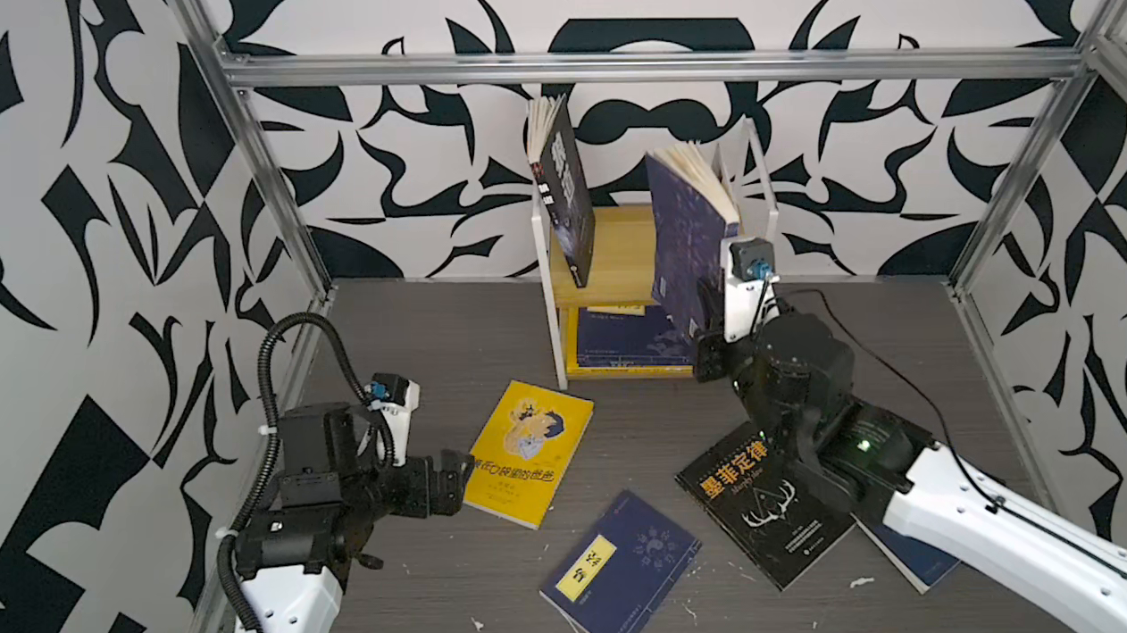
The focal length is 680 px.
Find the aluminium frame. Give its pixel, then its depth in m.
(247, 70), 0.951 m
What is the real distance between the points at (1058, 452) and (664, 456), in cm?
60.3
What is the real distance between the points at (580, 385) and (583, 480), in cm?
16.5
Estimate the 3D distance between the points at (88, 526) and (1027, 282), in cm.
133.0
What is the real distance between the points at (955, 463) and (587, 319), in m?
0.657
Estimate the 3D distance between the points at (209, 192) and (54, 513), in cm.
48.7
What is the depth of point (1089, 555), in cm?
44.9
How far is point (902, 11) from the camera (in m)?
0.922
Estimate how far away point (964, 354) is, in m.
1.170
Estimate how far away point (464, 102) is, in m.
1.020
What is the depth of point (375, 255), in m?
1.244
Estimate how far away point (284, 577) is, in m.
0.502
